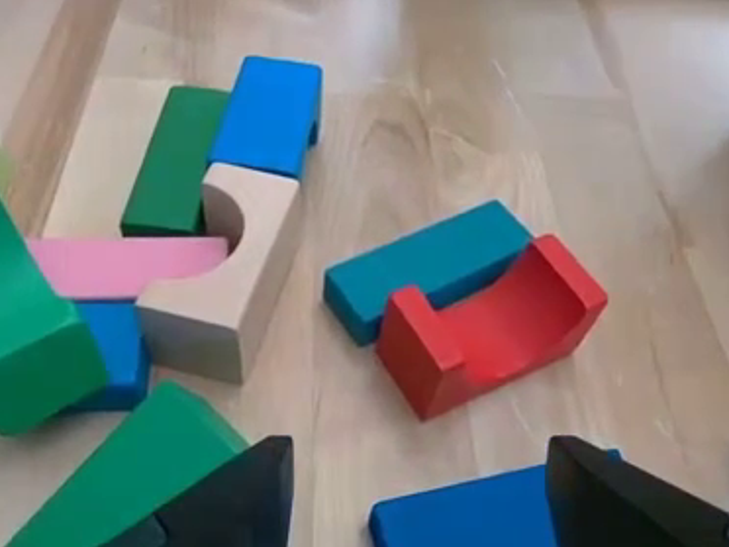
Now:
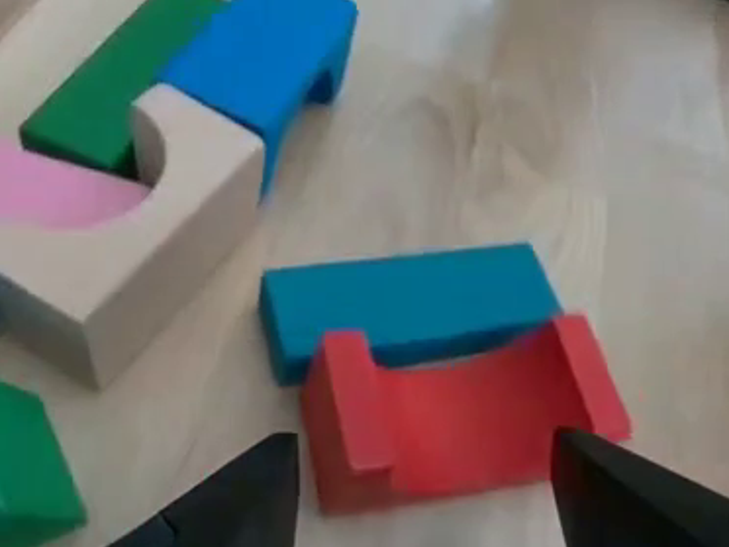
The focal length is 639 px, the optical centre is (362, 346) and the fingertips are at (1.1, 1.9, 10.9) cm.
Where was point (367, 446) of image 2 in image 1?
[447, 359]
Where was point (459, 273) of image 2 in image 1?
[457, 233]
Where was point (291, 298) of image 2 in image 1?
[350, 282]
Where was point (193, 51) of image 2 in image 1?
[226, 134]
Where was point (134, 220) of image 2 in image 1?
[241, 257]
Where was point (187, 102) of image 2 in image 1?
[237, 170]
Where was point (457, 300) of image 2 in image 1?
[463, 252]
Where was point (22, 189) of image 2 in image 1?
[144, 262]
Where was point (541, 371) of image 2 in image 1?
[538, 281]
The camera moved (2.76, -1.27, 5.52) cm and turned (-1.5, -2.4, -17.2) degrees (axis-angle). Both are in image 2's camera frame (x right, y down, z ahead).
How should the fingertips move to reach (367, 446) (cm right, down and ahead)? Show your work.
Same point in image 1: (447, 359)
Lens distortion: small
Without the rotation = (447, 359) rotated by (1.5, 2.4, 17.2) degrees = (469, 371)
Shift in x = 469 − 367 = 102 px
Pixels from centre = 469 − 362 = 107 px
Depth = (focal length × move right − pixels from centre × move ahead) / shift = (639 × 2.76 − 107 × 5.52) / 102 = (1763.64 − 590.64) / 102 = 1173 / 102 = 11.5 cm
Right of the camera = (x − centre x) × depth / focal length = (367 − 362) × 11.5 / 639 = 0.1 cm
Down from the camera = (y − centre y) × depth / focal length = (446 − 346) × 11.5 / 639 = 1.8 cm
Offset = (right, down, depth) − fingertips = (0.1, 1.8, 11.5) − (1.1, 1.9, 10.9) = (-1.0, -0.1, 0.6) cm
Would the fingertips close on that exact spot? maybe
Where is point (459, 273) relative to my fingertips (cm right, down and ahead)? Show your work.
Same point in image 1: (457, 233)
Lens distortion: small
Without the rotation = (457, 233) rotated by (1.5, 2.4, 17.2) degrees = (517, 253)
Shift in x = 517 − 459 = 58 px
Pixels from centre = 517 − 362 = 155 px
Depth = (focal length × move right − pixels from centre × move ahead) / shift = (639 × 2.76 − 155 × 5.52) / 58 = (1763.64 − 855.6) / 58 = 908.04 / 58 = 15.7 cm
Right of the camera = (x − centre x) × depth / focal length = (459 − 362) × 15.7 / 639 = 2.4 cm
Down from the camera = (y − centre y) × depth / focal length = (273 − 346) × 15.7 / 639 = -1.8 cm
Offset = (right, down, depth) − fingertips = (2.4, -1.8, 15.7) − (1.1, 1.9, 10.9) = (1.3, -3.7, 4.8) cm
Would the fingertips close on that exact spot? no
